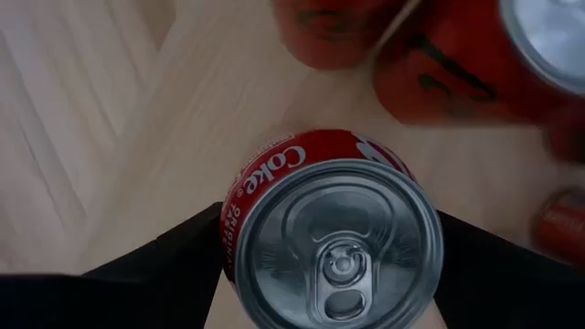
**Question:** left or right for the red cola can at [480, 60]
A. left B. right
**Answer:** B. right

